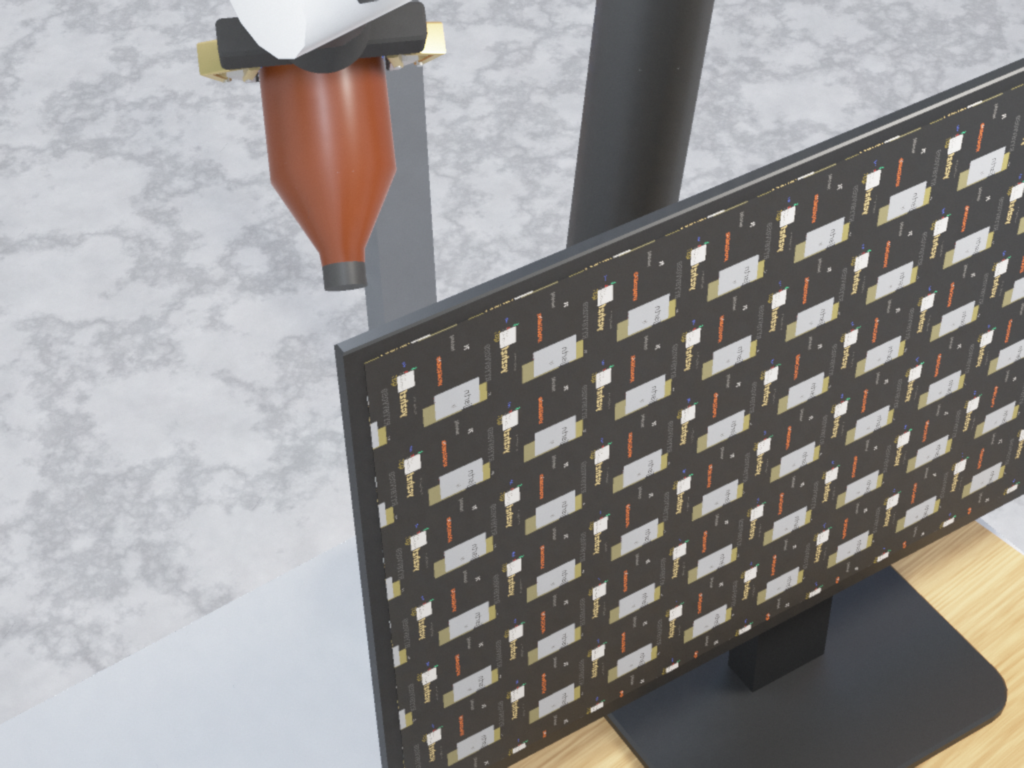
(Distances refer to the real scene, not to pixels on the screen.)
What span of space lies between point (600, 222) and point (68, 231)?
1.955 metres

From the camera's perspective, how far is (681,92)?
1.031 meters

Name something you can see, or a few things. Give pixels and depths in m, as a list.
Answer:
- bottle (331, 158): 1.287 m

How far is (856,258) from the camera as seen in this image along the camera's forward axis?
3.045 feet

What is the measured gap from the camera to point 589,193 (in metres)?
1.096

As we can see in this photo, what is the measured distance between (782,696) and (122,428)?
161.1 centimetres

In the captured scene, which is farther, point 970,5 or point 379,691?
point 970,5

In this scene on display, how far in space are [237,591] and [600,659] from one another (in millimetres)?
1429

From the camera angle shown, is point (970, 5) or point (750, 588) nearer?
point (750, 588)

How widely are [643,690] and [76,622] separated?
1.436m

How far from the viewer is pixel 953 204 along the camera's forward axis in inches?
37.22

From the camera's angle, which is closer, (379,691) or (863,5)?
(379,691)

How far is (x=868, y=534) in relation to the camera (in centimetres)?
109.8

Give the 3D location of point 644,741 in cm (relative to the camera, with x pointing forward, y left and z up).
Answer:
(113.4, -7.9, -21.2)

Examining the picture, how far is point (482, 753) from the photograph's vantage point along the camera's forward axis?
3.326 ft

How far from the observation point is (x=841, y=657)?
3.860 ft

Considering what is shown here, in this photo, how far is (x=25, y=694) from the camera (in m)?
2.282

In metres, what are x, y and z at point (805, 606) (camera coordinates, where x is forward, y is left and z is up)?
(1.110, -0.170, -0.129)
